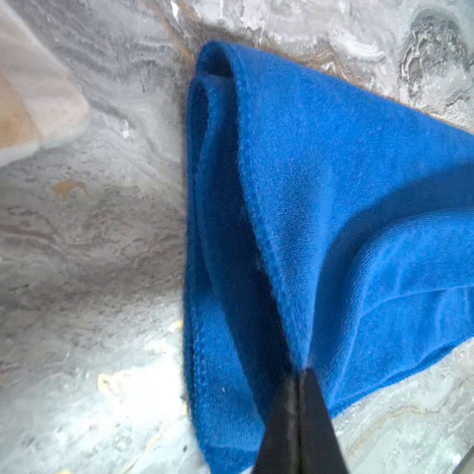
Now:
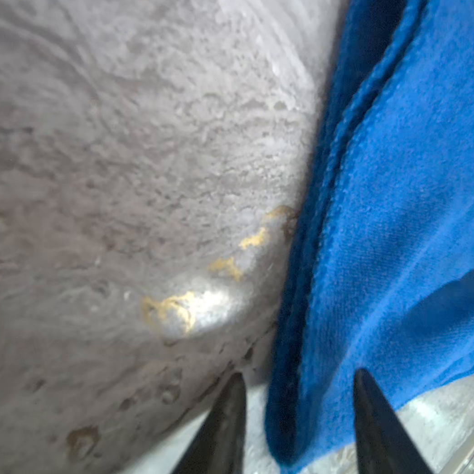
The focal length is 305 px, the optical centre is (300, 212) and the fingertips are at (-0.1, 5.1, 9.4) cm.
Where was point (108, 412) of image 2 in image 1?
[78, 459]
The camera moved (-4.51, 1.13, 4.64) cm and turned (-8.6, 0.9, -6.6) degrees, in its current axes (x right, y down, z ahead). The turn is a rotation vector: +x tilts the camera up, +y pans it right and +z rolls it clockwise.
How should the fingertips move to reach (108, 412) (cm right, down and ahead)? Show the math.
In image 1: (78, 459)
Lens distortion: small, but non-square pixels can throw off triangulation
Depth ≈ 7.7 cm
Right of the camera ≈ -4.8 cm
Down from the camera ≈ 4.7 cm
Offset = (right, down, depth) − fingertips = (-4.8, 4.7, 7.7) − (-0.1, 5.1, 9.4) = (-4.7, -0.4, -1.7) cm
Is that point where the fingertips would close? maybe
